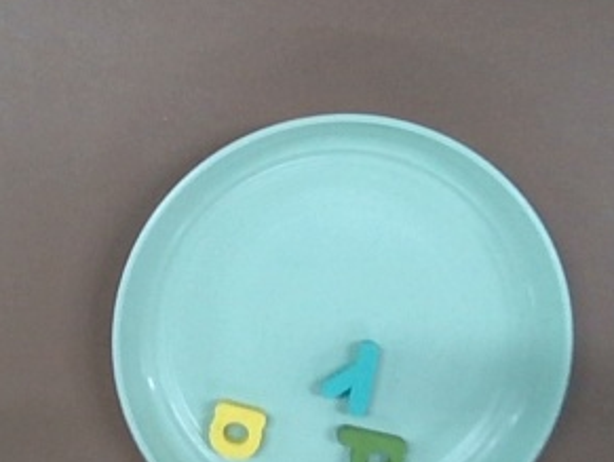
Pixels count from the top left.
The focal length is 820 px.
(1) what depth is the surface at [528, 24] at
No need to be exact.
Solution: 0.37 metres
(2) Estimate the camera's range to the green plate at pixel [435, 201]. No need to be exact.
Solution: 0.36 metres
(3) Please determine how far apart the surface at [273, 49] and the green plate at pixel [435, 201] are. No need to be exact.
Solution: 0.10 metres
